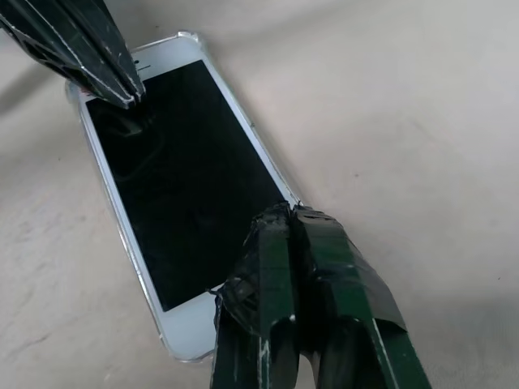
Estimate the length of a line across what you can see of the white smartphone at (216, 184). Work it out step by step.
Real span ≈ 5.7 cm
Opposite edges: (119, 223), (271, 163)
Apparent span = √((271 - 119)² + (223 - 163)²) = 163 px
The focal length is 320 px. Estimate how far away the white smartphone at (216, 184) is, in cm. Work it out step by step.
Distance = focal length × real span / apparent span = 320 × 5.7 / 163 = 11.2 cm
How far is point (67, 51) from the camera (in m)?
0.097
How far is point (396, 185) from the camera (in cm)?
11.6
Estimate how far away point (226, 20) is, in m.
0.146
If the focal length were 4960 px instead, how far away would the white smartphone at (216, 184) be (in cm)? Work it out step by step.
Distance = focal length × real span / apparent span = 4960 × 5.7 / 163 = 173.4 cm
